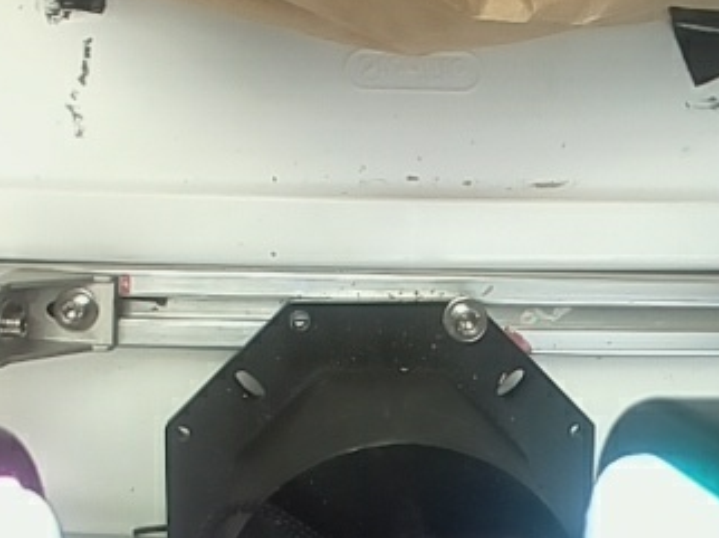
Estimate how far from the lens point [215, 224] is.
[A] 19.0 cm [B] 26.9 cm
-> B
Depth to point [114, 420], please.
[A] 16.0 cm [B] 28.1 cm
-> B
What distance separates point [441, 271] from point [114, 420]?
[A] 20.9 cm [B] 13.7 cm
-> B
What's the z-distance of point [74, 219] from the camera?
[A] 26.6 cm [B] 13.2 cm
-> A
